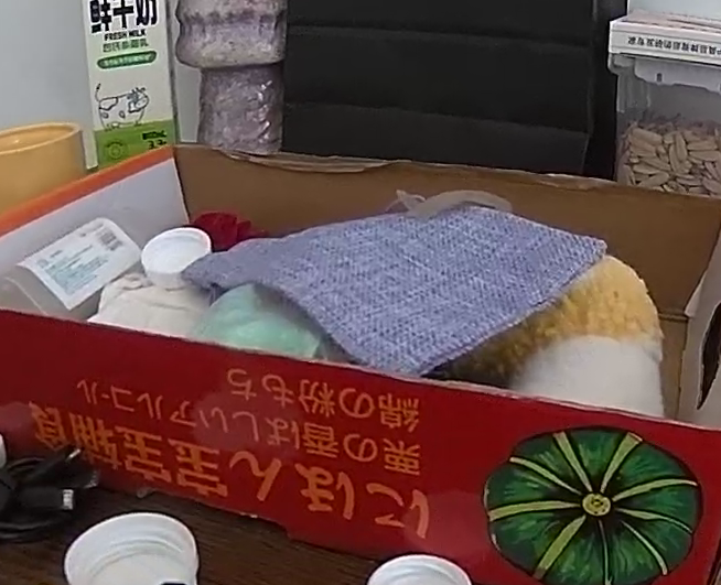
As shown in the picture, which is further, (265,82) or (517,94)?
(265,82)

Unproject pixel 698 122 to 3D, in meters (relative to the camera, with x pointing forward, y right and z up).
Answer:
(0.513, 0.223, 0.120)

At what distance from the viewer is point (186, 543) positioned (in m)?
0.235

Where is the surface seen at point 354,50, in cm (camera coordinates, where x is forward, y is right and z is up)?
(62.5, -0.8, 19.0)

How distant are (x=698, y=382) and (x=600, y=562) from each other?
11.6 centimetres

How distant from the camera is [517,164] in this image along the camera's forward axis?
58.6cm

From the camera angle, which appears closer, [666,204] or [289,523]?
[289,523]

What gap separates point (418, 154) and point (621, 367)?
39.1cm

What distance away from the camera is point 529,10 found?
54.5cm

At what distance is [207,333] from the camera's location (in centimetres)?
25.2

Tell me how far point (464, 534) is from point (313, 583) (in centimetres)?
5.0

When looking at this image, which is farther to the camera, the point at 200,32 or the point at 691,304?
the point at 200,32

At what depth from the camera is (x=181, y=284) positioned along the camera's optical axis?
0.331 m

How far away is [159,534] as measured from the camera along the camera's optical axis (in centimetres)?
24.0

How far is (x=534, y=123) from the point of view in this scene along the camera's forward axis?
57.1cm

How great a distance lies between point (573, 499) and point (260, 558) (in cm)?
10.2

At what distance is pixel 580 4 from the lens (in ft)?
1.717
